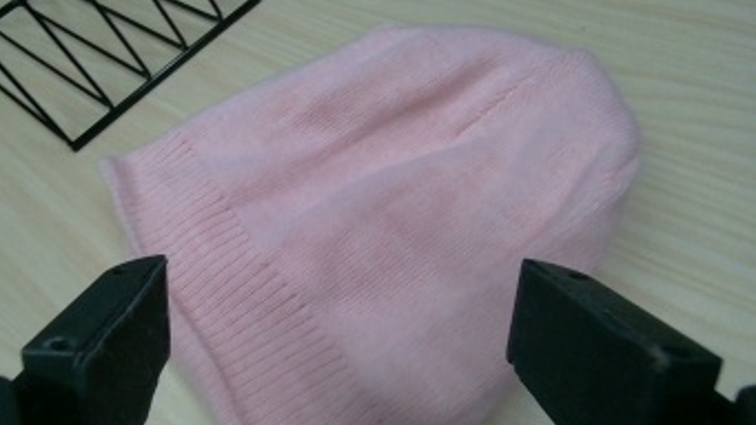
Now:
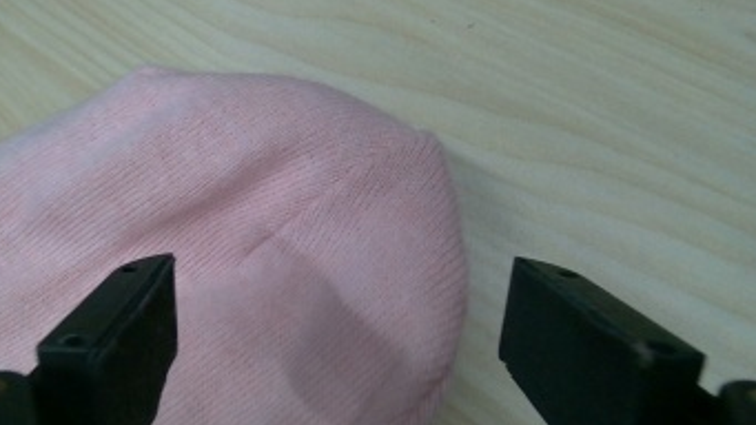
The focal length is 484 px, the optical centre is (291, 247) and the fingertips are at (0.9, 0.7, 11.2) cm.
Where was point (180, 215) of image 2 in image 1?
[419, 97]
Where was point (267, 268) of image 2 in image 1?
[476, 139]
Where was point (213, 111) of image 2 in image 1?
[440, 40]
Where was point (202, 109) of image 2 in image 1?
[433, 39]
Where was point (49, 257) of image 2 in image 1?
[311, 140]
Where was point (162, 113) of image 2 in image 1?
[406, 42]
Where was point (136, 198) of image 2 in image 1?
[389, 87]
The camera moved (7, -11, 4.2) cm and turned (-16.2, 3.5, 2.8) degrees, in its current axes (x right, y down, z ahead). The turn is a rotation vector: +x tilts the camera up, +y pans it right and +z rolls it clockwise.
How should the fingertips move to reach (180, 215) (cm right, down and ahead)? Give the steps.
Match in image 1: (419, 97)
Lens distortion: small
Corrected for the turn = (419, 97) rotated by (16.2, -3.5, -2.8) degrees = (392, -75)
Shift in y = -75 - 215 = -290 px
Pixels from centre = -75 - 247 = -322 px
Depth = (focal length * move down - pixels from centre * move ahead) / shift = (484 * (-11) - (-322) * 4.2) / (-290) = (-5324 - (-1352.4)) / (-290) = -3971.6 / (-290) = 13.7 cm
Right of the camera = (x - centre x) * depth / focal length = (180 - 291) * 13.7 / 484 = -3.1 cm
Down from the camera = (y - centre y) * depth / focal length = (215 - 247) * 13.7 / 484 = -0.9 cm
Offset = (right, down, depth) - fingertips = (-3.1, -0.9, 13.7) - (0.9, 0.7, 11.2) = (-4.0, -1.6, 2.5) cm
Between the fingers? no
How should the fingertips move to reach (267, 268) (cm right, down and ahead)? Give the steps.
Match in image 1: (476, 139)
Lens distortion: small
Corrected for the turn = (476, 139) rotated by (16.2, -3.5, -2.8) degrees = (452, -24)
Shift in y = -24 - 268 = -292 px
Pixels from centre = -24 - 247 = -271 px
Depth = (focal length * move down - pixels from centre * move ahead) / shift = (484 * (-11) - (-271) * 4.2) / (-292) = (-5324 - (-1138.2)) / (-292) = -4185.8 / (-292) = 14.3 cm
Right of the camera = (x - centre x) * depth / focal length = (267 - 291) * 14.3 / 484 = -0.7 cm
Down from the camera = (y - centre y) * depth / focal length = (268 - 247) * 14.3 / 484 = 0.6 cm
Offset = (right, down, depth) - fingertips = (-0.7, 0.6, 14.3) - (0.9, 0.7, 11.2) = (-1.6, -0.1, 3.1) cm
Between the fingers? no
